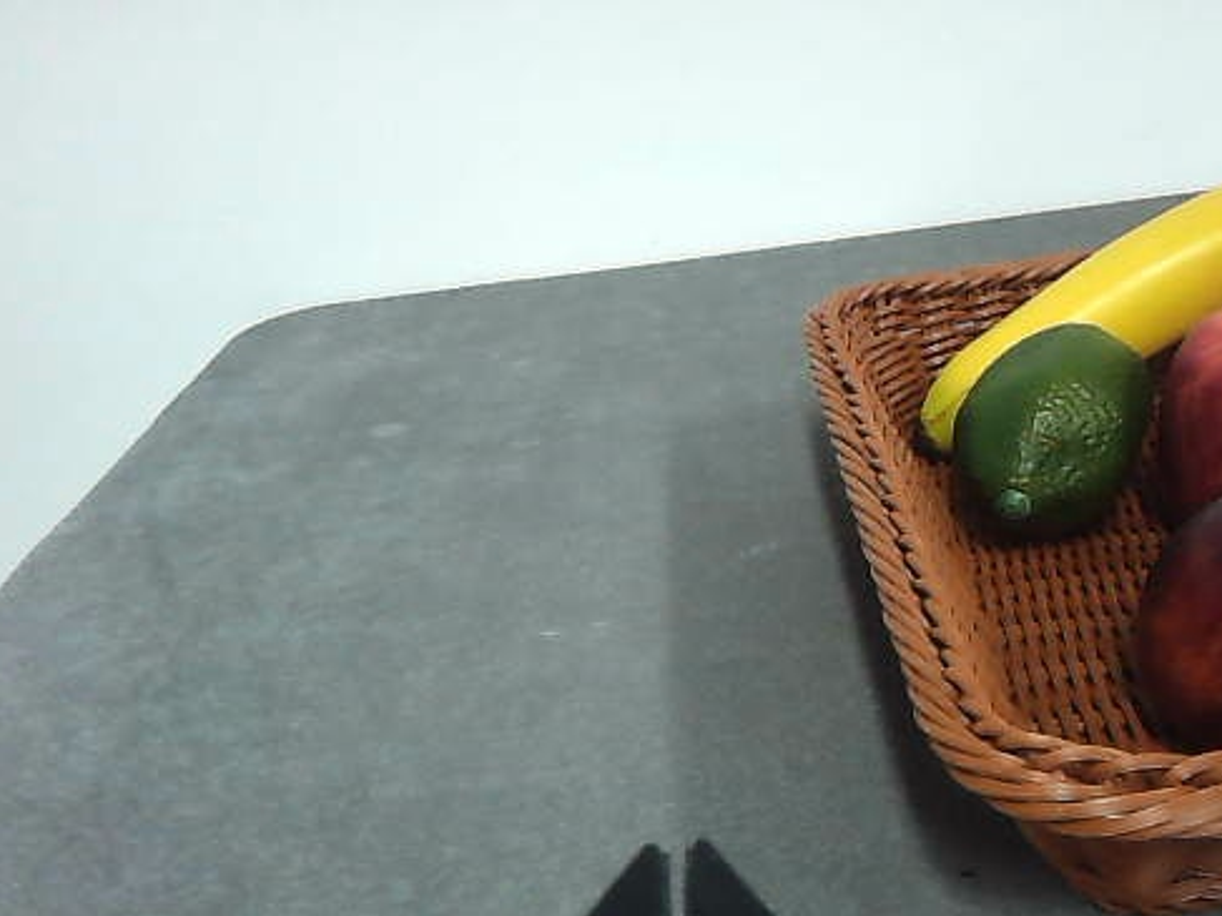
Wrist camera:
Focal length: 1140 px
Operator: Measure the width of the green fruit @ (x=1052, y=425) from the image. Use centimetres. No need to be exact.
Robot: 5cm
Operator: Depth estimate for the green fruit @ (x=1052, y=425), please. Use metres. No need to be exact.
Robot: 0.34m
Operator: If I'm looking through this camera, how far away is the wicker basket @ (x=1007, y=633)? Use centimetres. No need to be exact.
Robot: 33cm
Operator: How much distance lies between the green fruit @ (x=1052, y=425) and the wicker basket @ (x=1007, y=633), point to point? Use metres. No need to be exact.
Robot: 0.06m
